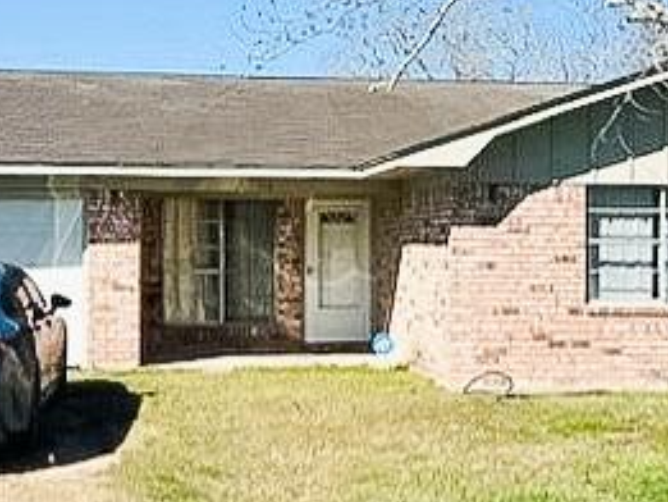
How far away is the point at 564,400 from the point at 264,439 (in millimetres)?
4113

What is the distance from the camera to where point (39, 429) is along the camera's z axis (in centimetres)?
1206

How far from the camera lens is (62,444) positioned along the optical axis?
11.7m

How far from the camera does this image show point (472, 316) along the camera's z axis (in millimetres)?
15349

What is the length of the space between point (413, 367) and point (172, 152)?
4.07m

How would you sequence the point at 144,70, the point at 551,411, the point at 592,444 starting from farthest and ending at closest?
the point at 144,70, the point at 551,411, the point at 592,444

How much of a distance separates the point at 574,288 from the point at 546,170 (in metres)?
1.37

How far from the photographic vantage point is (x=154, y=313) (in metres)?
20.4

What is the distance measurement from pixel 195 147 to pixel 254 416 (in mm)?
5594

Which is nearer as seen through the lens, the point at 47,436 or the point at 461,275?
the point at 47,436

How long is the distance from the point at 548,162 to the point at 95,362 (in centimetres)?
612

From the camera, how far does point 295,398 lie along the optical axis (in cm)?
1454

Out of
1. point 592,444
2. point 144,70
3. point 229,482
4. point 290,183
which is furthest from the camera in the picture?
point 144,70

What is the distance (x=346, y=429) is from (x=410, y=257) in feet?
18.3

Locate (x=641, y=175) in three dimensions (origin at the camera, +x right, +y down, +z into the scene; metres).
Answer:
(3.47, -0.85, 15.57)

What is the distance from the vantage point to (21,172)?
1683 centimetres

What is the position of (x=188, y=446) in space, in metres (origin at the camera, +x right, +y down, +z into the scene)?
(-1.20, 1.61, 11.44)

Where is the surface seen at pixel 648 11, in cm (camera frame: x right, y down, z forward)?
(161, -122, 703)

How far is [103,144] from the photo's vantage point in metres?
17.7

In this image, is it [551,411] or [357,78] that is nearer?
[551,411]

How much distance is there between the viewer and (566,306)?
15567mm

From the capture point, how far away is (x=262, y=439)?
467 inches

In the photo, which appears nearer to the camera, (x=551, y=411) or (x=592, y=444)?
(x=592, y=444)
